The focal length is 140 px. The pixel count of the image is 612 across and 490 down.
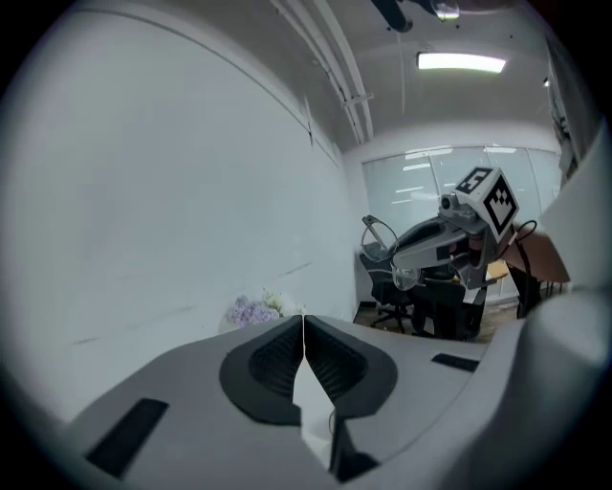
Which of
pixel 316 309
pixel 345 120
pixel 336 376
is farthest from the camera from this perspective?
pixel 345 120

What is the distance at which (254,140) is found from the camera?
534mm

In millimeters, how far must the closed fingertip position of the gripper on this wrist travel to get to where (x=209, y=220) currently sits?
400

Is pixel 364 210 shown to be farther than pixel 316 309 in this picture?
Yes

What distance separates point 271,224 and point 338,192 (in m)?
1.269

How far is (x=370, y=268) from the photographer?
1.757 meters

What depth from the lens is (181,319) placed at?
0.880 feet

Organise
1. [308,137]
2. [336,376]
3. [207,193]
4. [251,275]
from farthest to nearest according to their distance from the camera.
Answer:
[308,137], [251,275], [207,193], [336,376]

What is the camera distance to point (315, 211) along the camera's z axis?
39.54 inches

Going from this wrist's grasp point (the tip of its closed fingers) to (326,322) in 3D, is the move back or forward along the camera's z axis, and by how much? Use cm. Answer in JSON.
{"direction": "back", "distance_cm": 2.1}

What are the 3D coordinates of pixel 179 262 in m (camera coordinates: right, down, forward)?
(-0.306, 0.044, 0.287)

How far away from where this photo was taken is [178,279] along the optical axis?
11.04 inches

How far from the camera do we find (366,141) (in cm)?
186.9

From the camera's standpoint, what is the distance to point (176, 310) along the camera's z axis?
0.861 ft

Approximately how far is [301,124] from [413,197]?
1.803 metres

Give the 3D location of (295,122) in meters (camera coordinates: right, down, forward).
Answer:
(-0.062, -0.911, 0.889)

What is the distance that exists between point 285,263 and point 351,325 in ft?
1.939

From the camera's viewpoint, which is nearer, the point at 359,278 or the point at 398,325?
the point at 398,325

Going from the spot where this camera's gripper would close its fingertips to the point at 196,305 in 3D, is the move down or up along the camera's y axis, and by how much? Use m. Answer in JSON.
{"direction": "down", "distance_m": 0.107}

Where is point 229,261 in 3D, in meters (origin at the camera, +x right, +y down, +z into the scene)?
(-0.233, 0.053, 0.415)

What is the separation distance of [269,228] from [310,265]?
388mm

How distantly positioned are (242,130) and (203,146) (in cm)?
22.0

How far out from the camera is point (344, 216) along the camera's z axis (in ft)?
5.827

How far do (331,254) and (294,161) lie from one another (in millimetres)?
777

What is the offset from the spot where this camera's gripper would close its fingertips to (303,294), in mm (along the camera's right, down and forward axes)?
(-12, 221, 662)

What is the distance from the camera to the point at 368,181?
6.590ft

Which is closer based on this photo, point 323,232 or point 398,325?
point 323,232
